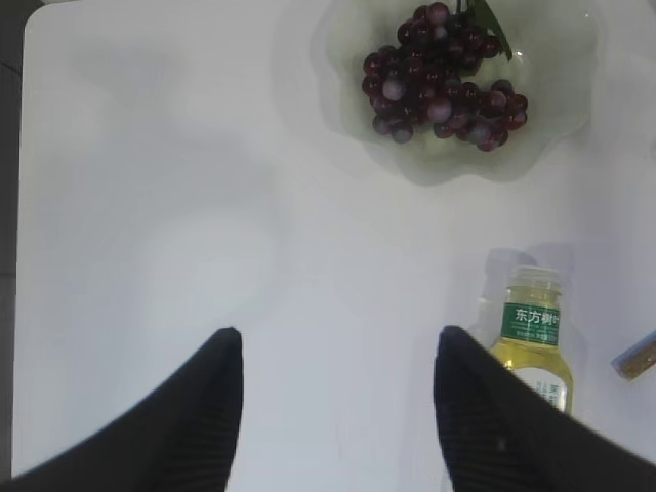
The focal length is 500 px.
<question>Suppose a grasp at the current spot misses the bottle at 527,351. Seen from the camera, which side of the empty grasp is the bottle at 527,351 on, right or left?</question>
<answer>right</answer>
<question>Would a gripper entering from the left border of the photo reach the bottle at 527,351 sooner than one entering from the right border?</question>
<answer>no</answer>
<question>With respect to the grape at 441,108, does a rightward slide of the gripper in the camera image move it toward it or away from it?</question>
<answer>toward it</answer>
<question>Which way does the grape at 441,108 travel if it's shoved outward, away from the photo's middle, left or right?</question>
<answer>right</answer>
